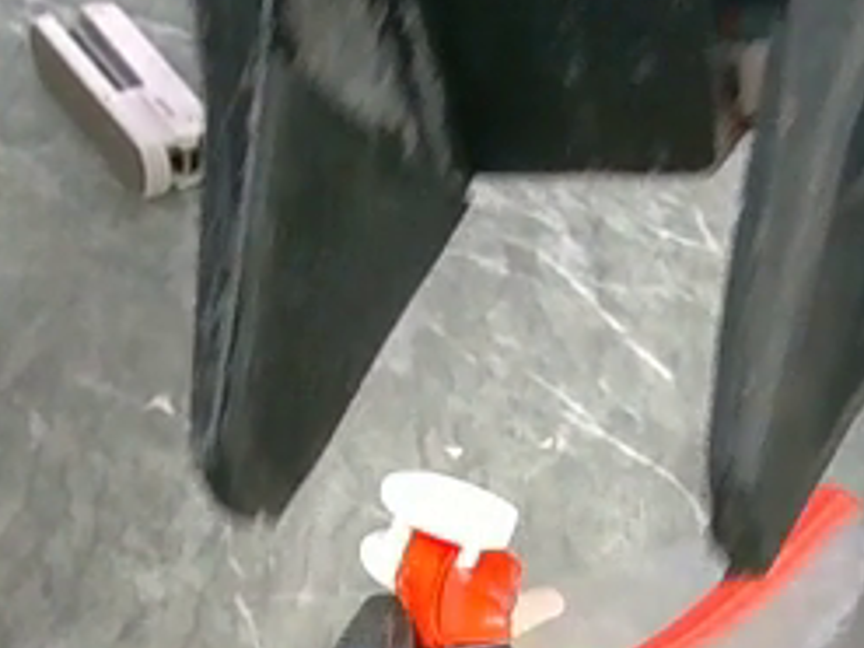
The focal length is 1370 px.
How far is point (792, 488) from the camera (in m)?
0.129
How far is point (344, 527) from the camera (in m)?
0.476
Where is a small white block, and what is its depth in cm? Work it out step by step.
Pixel: (124, 96)
Opposite edges: (83, 126), (165, 59)
Span in the image = √((165 - 83)² + (126 - 59)²) = 106 px
True span ≈ 4.4 cm
Distance = focal length × true span / span in the image = 1370 × 4.4 / 106 = 56.9 cm
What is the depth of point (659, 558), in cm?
48.9
